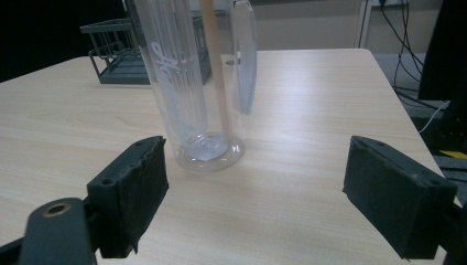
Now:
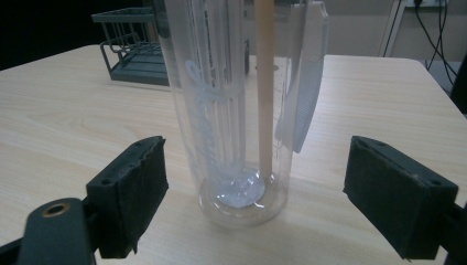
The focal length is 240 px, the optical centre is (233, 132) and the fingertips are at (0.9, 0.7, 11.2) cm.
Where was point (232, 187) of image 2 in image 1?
[201, 147]
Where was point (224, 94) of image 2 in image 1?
[182, 65]
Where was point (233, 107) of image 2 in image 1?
[191, 77]
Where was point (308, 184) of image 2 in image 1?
[263, 142]
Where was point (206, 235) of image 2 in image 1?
[181, 180]
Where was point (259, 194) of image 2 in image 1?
[222, 151]
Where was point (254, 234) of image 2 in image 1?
[218, 176]
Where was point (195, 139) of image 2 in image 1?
[168, 112]
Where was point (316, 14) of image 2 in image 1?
[245, 7]
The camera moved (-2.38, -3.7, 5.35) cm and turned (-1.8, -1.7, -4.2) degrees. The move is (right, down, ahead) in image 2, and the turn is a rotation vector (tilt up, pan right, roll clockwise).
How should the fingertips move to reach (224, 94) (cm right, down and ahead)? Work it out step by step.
Match in image 1: (182, 65)
Lens distortion: small
Without the rotation = (182, 65) rotated by (1.8, 1.7, 4.2) degrees = (194, 54)
Shift in y = 54 - 94 = -40 px
Pixels from centre = 54 - 132 = -78 px
Depth = (focal length * move down - pixels from centre * move ahead) / shift = (240 * (-3.7) - (-78) * 5.35) / (-40) = (-888 - (-417.3)) / (-40) = -470.7 / (-40) = 11.8 cm
Right of the camera = (x - centre x) * depth / focal length = (224 - 233) * 11.8 / 240 = -0.4 cm
Down from the camera = (y - centre y) * depth / focal length = (94 - 132) * 11.8 / 240 = -1.9 cm
Offset = (right, down, depth) - fingertips = (-0.4, -1.9, 11.8) - (0.9, 0.7, 11.2) = (-1.3, -2.6, 0.6) cm
Would the fingertips close on that exact spot? no
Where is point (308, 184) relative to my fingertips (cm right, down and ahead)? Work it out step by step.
Match in image 1: (263, 142)
Lens distortion: small
Without the rotation = (263, 142) rotated by (1.8, 1.7, 4.2) degrees = (270, 137)
Shift in y = 137 - 184 = -47 px
Pixels from centre = 137 - 132 = 5 px
Depth = (focal length * move down - pixels from centre * move ahead) / shift = (240 * (-3.7) - 5 * 5.35) / (-47) = (-888 - 26.75) / (-47) = -914.75 / (-47) = 19.5 cm
Right of the camera = (x - centre x) * depth / focal length = (308 - 233) * 19.5 / 240 = 6.1 cm
Down from the camera = (y - centre y) * depth / focal length = (184 - 132) * 19.5 / 240 = 4.2 cm
Offset = (right, down, depth) - fingertips = (6.1, 4.2, 19.5) - (0.9, 0.7, 11.2) = (5.2, 3.5, 8.3) cm
Would the fingertips close on that exact spot? no
